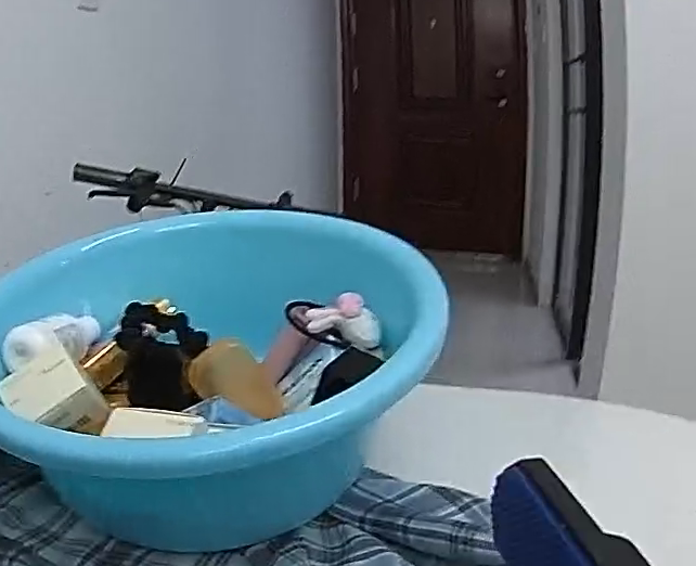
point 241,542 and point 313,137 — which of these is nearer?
point 241,542

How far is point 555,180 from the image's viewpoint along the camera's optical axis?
3.315 meters

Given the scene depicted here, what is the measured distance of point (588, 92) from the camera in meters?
2.429

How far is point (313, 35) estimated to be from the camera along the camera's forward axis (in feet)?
11.245

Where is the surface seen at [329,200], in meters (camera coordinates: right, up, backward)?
(-0.109, 0.496, -3.991)

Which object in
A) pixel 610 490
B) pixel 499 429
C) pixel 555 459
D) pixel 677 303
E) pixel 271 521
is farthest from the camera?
pixel 677 303

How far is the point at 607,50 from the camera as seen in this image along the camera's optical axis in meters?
1.598

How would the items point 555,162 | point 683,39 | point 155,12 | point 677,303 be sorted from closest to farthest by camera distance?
point 683,39, point 677,303, point 155,12, point 555,162

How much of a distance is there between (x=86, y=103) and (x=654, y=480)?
1423mm

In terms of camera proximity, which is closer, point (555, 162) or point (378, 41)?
point (555, 162)

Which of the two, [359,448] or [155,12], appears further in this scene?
[155,12]

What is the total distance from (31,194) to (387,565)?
1219 mm

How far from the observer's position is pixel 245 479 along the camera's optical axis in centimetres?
30.5

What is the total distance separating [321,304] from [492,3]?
3.942 metres

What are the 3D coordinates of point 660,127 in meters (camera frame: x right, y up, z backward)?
(0.763, 0.356, -1.441)

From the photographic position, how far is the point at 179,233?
51.8 centimetres

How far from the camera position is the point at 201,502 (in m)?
0.306

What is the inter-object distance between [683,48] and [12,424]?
159.3 cm

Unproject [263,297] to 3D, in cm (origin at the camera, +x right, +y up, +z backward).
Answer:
(-6.6, -1.1, -52.1)

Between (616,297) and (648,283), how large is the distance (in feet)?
0.302

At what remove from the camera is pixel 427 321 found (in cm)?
35.7

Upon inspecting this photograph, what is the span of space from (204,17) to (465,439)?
192.0 centimetres

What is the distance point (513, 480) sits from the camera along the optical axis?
107 mm
